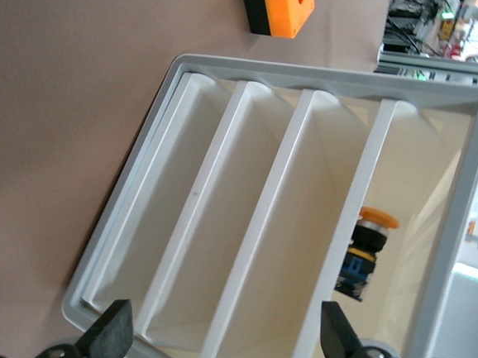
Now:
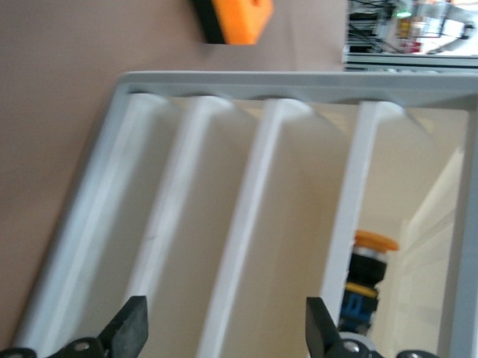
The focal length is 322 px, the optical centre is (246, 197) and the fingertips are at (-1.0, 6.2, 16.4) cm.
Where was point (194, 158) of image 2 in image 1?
[234, 133]
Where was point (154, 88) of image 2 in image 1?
[205, 69]
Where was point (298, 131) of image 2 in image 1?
[326, 120]
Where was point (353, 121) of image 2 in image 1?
[374, 116]
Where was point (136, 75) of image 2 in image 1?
[192, 57]
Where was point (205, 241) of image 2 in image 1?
[236, 204]
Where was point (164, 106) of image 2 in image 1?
[212, 86]
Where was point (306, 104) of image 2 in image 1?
[336, 97]
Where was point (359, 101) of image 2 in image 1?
[381, 98]
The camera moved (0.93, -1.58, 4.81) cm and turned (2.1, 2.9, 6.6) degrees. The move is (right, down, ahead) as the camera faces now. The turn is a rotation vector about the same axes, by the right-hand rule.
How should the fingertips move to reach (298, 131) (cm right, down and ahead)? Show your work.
Same point in image 1: (326, 120)
Lens distortion: small
With the camera's turn undone = (326, 120) rotated by (-2.1, -2.9, -6.6) degrees = (300, 126)
Parallax in y = 126 − 131 = -5 px, too small to triangulate
Depth by eye ≈ 25.2 cm
Right of the camera = (x − centre x) × depth ÷ focal length = (298 − 246) × 25.2 ÷ 322 = 4.1 cm
Down from the camera = (y − centre y) × depth ÷ focal length = (131 − 197) × 25.2 ÷ 322 = -5.2 cm
From the fingertips = (right, down, depth) − fingertips = (4.1, -5.2, 25.2) − (-1.0, 6.2, 16.4) = (5.1, -11.4, 8.8) cm
If I closed now, would that point be between the fingertips? no
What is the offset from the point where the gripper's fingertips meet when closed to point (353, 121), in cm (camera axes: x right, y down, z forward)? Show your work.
Same point in image 1: (374, 116)
Lens distortion: small
With the camera's turn undone = (374, 116) rotated by (-2.1, -2.9, -6.6) degrees = (345, 117)
Parallax in x = 345 − 353 = -8 px, too small to triangulate
Depth by eye ≈ 23.1 cm
Right of the camera = (x − centre x) × depth ÷ focal length = (353 − 246) × 23.1 ÷ 322 = 7.7 cm
Down from the camera = (y − centre y) × depth ÷ focal length = (121 − 197) × 23.1 ÷ 322 = -5.5 cm
From the fingertips = (right, down, depth) − fingertips = (7.7, -5.5, 23.1) − (-1.0, 6.2, 16.4) = (8.7, -11.7, 6.7) cm
If I closed now, would that point be between the fingertips? no
